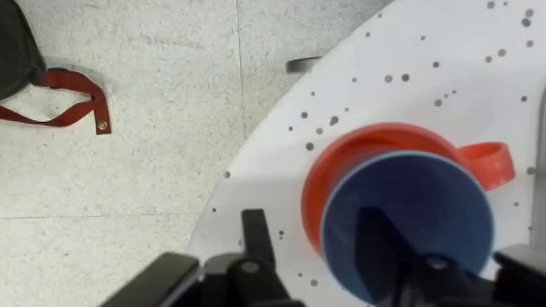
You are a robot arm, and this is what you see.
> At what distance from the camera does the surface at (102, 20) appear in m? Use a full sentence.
Measured from the camera, the surface at (102, 20) is 0.770 m away.
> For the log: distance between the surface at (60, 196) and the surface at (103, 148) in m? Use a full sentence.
In the real scene, the surface at (60, 196) and the surface at (103, 148) are separated by 0.113 m, point to point.
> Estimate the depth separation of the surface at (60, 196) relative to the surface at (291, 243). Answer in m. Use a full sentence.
The surface at (60, 196) sits deeper in the scene than the surface at (291, 243), by 0.590 m.
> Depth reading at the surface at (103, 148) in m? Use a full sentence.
The surface at (103, 148) has a depth from the camera of 0.795 m.
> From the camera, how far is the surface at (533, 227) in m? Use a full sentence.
Relative to the camera, the surface at (533, 227) sits at a depth of 0.213 m.
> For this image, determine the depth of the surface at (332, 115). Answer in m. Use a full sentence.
The z-distance from the camera to the surface at (332, 115) is 0.212 m.
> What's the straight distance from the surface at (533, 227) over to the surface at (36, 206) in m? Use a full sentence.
Between the surface at (533, 227) and the surface at (36, 206), the distance is 0.784 m.
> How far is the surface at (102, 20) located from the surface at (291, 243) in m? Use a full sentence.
The direct distance between the surface at (102, 20) and the surface at (291, 243) works out to 0.655 m.
